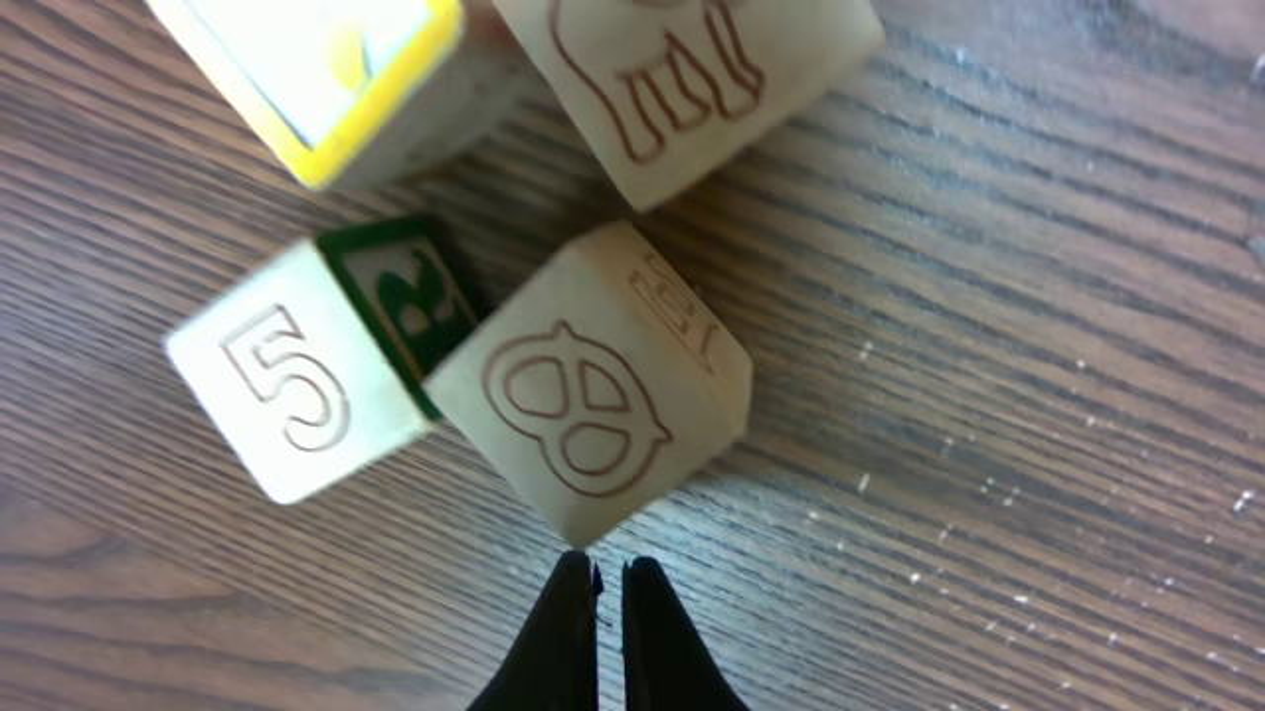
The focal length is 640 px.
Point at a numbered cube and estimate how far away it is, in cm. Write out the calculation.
Pixel: (595, 386)
Edges: (514, 295), (686, 477)
Size in pixels = √((686 − 514)² + (477 − 295)²) = 250 px
True size ≈ 3.0 cm
Depth = focal length × true size / size in pixels = 640 × 3.0 / 250 = 7.7 cm
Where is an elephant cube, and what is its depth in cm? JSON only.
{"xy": [678, 76], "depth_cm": 6.4}
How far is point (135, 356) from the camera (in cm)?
12.7
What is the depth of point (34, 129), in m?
0.117
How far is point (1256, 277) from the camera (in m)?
0.086
